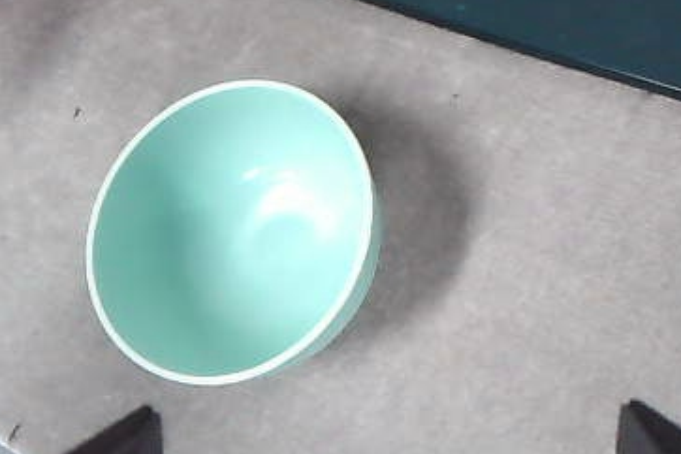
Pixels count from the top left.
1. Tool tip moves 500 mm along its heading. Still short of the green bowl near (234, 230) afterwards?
no
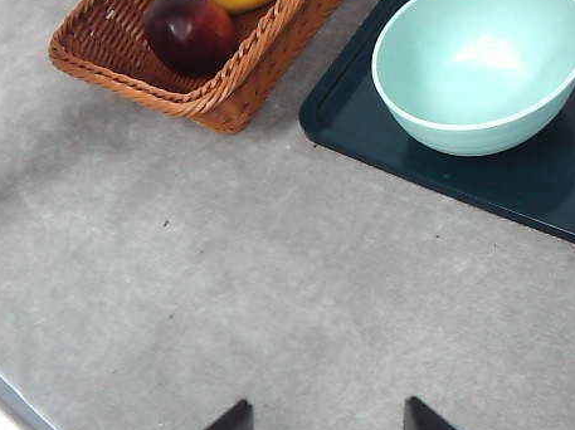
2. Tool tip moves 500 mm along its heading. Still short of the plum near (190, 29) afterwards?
no
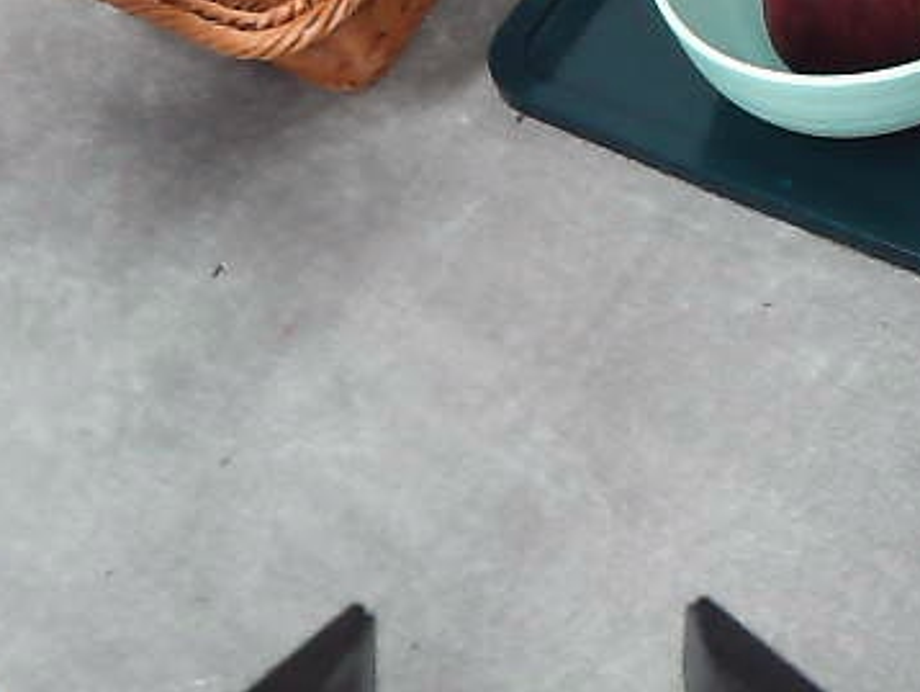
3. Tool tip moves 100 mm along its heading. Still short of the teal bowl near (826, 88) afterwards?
yes
